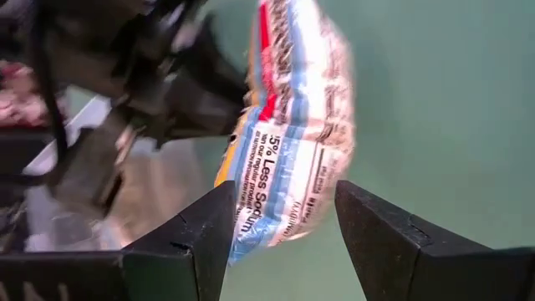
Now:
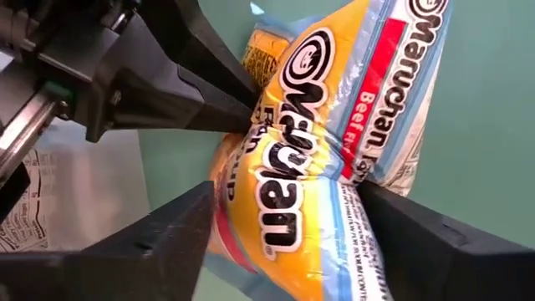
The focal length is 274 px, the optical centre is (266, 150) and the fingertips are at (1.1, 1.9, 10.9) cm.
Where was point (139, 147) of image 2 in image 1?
[194, 152]
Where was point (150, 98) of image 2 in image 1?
[194, 119]
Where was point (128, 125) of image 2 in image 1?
[181, 137]
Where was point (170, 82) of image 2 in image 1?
[207, 107]
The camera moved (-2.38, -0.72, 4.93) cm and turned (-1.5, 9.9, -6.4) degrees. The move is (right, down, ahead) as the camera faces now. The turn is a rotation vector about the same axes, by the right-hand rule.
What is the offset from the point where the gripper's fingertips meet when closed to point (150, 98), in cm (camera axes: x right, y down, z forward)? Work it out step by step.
Same point in image 1: (194, 119)
Lens distortion: small
Corrected for the turn = (194, 119) rotated by (1.5, -9.9, 6.4) degrees = (145, 98)
Disparity in x = 145 - 150 = -5 px, too small to triangulate
Depth by eye ~ 10.3 cm
Right of the camera = (x - centre x) * depth / focal length = (150 - 266) * 10.3 / 274 = -4.4 cm
Down from the camera = (y - centre y) * depth / focal length = (98 - 150) * 10.3 / 274 = -2.0 cm
From the fingertips = (right, down, depth) - fingertips = (-4.4, -2.0, 10.3) - (1.1, 1.9, 10.9) = (-5.5, -3.9, -0.6) cm
If I closed now, would that point be between the fingertips? no
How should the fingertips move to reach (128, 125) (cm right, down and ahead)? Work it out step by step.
Same point in image 1: (181, 137)
Lens distortion: small
Corrected for the turn = (181, 137) rotated by (1.5, -9.9, 6.4) degrees = (128, 116)
Disparity in y = 116 - 125 = -9 px, too small to triangulate
Depth by eye ~ 11.6 cm
Right of the camera = (x - centre x) * depth / focal length = (128 - 266) * 11.6 / 274 = -5.8 cm
Down from the camera = (y - centre y) * depth / focal length = (125 - 150) * 11.6 / 274 = -1.1 cm
From the fingertips = (right, down, depth) - fingertips = (-5.8, -1.1, 11.6) - (1.1, 1.9, 10.9) = (-6.9, -3.0, 0.7) cm
If I closed now, would that point be between the fingertips? no
